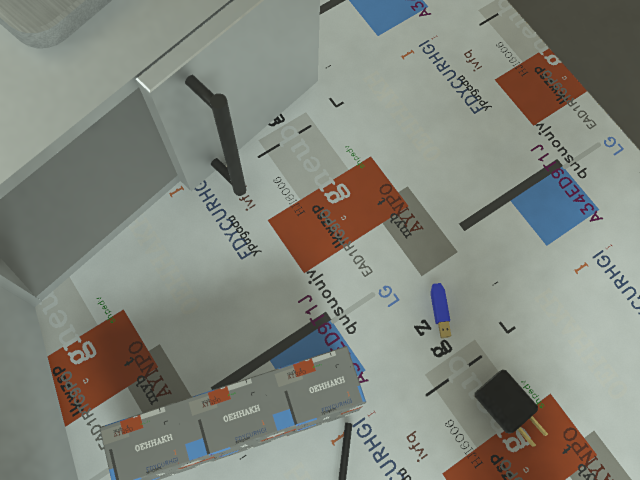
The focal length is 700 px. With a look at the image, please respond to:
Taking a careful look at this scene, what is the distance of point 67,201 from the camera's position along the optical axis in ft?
1.905

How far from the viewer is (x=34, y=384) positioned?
0.499 metres

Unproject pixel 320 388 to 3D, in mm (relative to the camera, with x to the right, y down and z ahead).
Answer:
(0, 98, 463)

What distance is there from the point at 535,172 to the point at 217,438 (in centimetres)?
35.1

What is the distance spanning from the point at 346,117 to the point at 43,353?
0.318m

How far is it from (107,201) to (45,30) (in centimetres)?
17.8

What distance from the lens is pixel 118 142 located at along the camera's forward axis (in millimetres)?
598

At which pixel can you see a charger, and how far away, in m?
[508, 404], 0.529 m

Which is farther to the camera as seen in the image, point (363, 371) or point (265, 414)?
point (363, 371)

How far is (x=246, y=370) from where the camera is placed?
1.814ft

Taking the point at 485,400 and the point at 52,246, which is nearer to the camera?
the point at 485,400

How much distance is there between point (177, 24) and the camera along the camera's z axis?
1.490 ft

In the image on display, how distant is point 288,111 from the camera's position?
624mm

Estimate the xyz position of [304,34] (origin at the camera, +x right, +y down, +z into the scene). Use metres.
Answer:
(-0.012, -0.159, 0.543)

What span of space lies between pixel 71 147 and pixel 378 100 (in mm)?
269

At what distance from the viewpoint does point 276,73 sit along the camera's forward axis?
1.823 feet

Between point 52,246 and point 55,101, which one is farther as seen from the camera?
point 52,246

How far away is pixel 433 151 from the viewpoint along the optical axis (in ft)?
2.016
